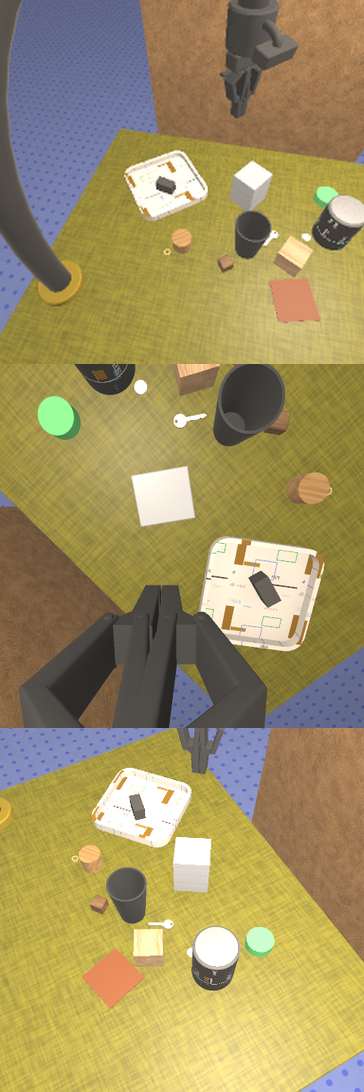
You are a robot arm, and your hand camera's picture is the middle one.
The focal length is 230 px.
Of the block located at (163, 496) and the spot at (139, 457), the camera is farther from the spot at (139, 457).
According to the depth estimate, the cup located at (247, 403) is 11.7 inches from the camera.
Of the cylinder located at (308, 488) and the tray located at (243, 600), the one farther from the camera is the tray.
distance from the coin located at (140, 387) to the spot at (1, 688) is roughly 24.3 inches
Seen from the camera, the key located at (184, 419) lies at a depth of 13.0 inches.
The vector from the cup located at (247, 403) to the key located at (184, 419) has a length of 3.4 inches.
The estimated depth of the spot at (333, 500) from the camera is 14.2 inches.
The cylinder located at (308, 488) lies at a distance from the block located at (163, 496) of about 8.1 inches.
